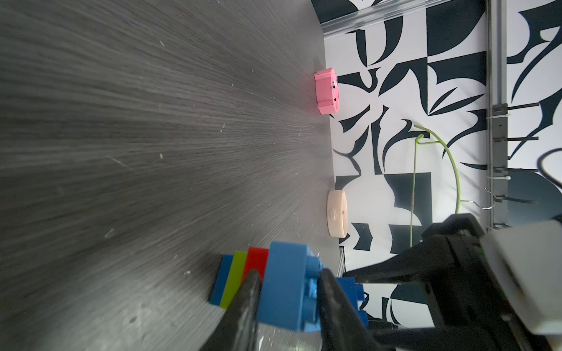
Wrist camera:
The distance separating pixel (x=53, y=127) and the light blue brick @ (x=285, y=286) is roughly 106 millimeters.
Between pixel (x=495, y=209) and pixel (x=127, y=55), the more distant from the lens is pixel (x=495, y=209).
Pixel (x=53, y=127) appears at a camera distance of 77 millimeters.
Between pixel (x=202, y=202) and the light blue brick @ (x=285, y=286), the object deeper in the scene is pixel (x=202, y=202).
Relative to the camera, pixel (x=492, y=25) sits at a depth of 485 millimeters.
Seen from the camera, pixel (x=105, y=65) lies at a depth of 92 millimeters.
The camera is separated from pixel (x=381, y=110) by 639 millimeters.
